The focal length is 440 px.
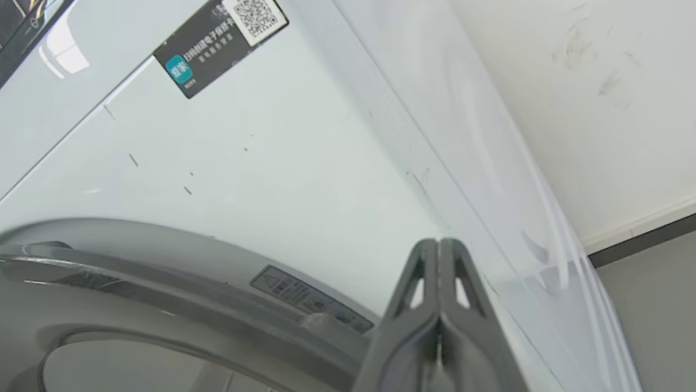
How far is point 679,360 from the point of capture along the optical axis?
60.5 cm

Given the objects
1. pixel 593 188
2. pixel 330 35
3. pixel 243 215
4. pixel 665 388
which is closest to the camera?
pixel 330 35

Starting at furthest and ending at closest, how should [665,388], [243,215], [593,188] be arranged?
[593,188] > [665,388] > [243,215]

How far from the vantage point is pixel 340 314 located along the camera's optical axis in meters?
0.246

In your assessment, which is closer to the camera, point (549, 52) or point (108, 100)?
point (108, 100)

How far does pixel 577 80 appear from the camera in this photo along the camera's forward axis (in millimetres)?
711

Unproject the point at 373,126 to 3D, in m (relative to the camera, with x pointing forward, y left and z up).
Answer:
(0.207, -0.012, 0.032)

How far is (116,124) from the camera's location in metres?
0.247

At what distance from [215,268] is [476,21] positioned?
2.083 ft

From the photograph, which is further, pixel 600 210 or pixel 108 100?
pixel 600 210

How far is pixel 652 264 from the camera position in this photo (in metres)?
0.785

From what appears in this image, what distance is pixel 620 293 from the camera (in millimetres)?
783

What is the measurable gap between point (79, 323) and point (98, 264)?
50 mm

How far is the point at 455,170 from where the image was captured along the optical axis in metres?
0.271

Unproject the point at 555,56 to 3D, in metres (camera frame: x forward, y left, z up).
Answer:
(0.706, -0.348, 0.240)

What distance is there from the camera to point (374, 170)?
216 mm

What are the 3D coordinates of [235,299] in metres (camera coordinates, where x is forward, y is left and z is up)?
(0.231, 0.056, -0.052)

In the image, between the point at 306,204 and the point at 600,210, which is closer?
the point at 306,204

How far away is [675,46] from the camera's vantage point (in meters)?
0.642

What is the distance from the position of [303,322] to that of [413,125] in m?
0.121

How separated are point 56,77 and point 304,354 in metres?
0.183

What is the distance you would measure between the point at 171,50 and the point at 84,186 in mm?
107

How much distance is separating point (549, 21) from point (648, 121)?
0.840 feet
